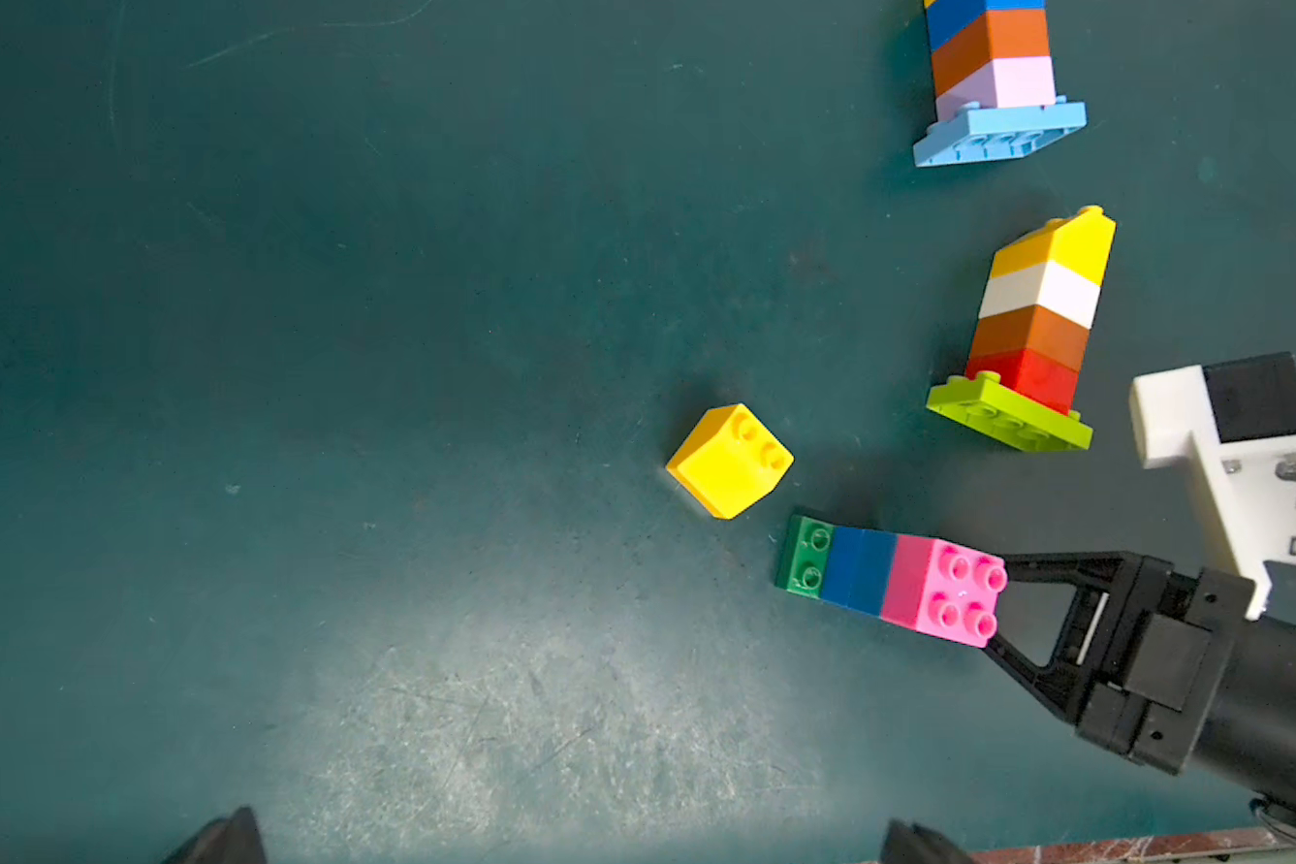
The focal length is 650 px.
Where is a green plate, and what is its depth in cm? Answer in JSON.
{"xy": [806, 558], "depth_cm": 27.9}
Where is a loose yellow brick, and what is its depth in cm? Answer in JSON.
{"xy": [730, 462], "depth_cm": 25.4}
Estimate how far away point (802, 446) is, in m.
0.289
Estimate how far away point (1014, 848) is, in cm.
32.2
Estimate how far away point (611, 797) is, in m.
0.272
